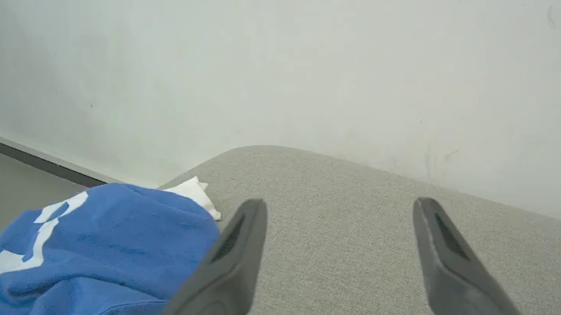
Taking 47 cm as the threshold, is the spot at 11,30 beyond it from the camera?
Yes
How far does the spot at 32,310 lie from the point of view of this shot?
I'd estimate 0.25 m.
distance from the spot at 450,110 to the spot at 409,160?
Looks like 0.12 m.
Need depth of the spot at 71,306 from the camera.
The camera is 0.25 m from the spot at 71,306.
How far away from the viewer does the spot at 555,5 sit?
0.44 m, roughly.
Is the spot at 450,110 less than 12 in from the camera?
No
